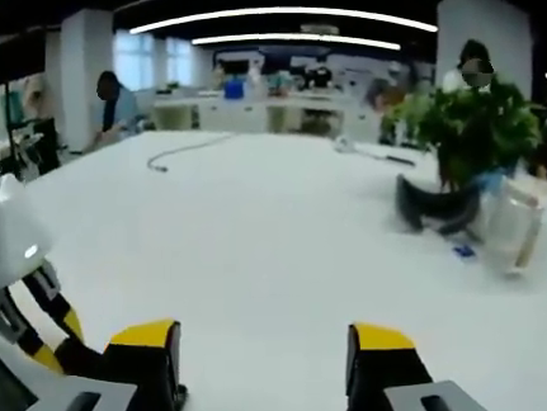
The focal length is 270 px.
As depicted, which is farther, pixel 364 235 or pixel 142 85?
pixel 142 85

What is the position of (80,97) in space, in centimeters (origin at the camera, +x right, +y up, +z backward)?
(-276.8, 154.8, -290.4)

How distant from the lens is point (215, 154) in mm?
854

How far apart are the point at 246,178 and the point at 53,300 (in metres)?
0.531

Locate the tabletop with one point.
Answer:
[272, 236]

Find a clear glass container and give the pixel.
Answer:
[509, 230]

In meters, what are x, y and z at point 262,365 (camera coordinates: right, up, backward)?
(-0.009, -0.154, -0.224)

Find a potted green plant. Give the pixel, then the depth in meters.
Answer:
[475,128], 0.378 meters

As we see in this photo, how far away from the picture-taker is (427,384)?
2.32 inches

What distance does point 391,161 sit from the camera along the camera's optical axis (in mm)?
850

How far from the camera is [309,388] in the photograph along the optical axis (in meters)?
0.202

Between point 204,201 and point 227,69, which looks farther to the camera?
point 227,69

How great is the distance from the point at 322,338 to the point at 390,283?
5.25 inches

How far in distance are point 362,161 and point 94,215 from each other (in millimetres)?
769

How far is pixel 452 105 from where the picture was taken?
1.408 feet

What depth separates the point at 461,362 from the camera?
0.202m

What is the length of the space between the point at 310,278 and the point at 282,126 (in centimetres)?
293.1

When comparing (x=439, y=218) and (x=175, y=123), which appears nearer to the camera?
(x=439, y=218)

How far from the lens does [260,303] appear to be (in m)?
0.301

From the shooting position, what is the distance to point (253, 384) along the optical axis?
20.5cm

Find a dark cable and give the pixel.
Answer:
(177, 150)
